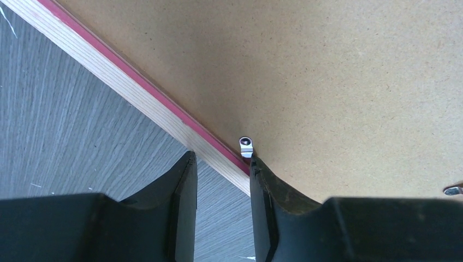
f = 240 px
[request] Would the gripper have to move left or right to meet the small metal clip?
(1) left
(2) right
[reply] (2)
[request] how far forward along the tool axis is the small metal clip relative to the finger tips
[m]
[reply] 0.005 m
